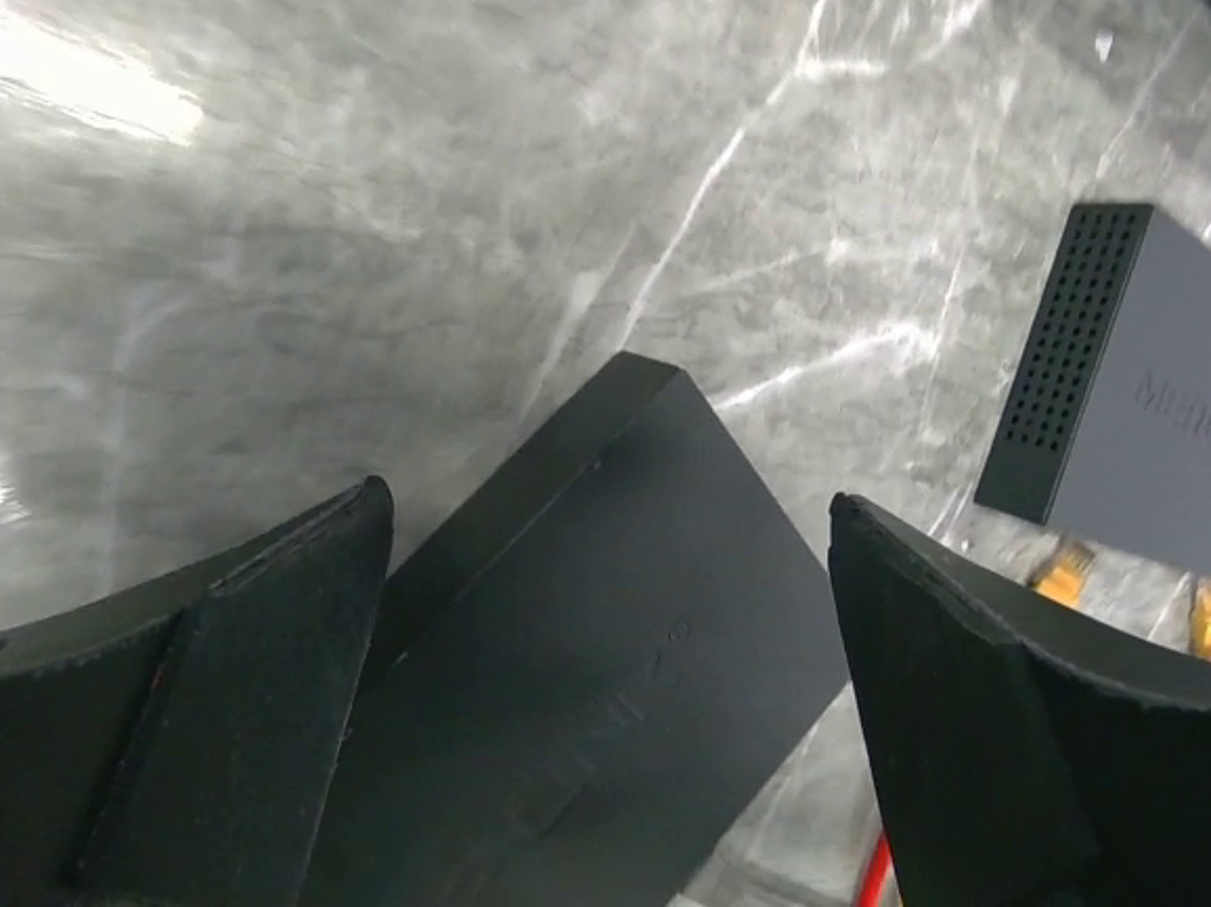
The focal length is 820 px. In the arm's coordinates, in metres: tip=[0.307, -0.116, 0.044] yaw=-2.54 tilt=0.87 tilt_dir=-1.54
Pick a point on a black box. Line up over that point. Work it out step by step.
Black box: at (1157, 419)
Spot straight below the gripper: (588, 496)
Gap right in the picture ≈ 0.201 m
Gap up in the picture ≈ -0.004 m
Picture right, in the arm's axes = (cos(yaw), sin(yaw)) = (cos(-2.54), sin(-2.54)) = (-0.824, -0.566)
Picture up, in the arm's axes = (-sin(yaw), cos(yaw)) = (0.566, -0.824)
Move = gap right · picture right + gap up · picture up = 0.201 · (-0.824, -0.566) + (-0.004) · (0.566, -0.824) = (-0.168, -0.110) m
New position = tip + move = (0.307, -0.116) + (-0.168, -0.110) = (0.139, -0.226) m
Length of the move = √((-0.168)² + (-0.110)²) = 0.201 m
Lined up before the move (within 0.02 m)? 0.201 ≥ 0.02, so no
